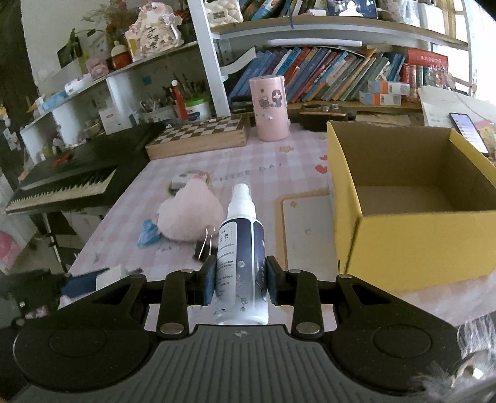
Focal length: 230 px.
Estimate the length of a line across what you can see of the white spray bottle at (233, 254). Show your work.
True size: about 2.7 cm
Endpoints: (217, 254), (264, 254)
Apparent size = 264 - 217 = 47 px
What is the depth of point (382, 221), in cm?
15.2
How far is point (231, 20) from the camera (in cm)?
51.5
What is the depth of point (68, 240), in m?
1.374
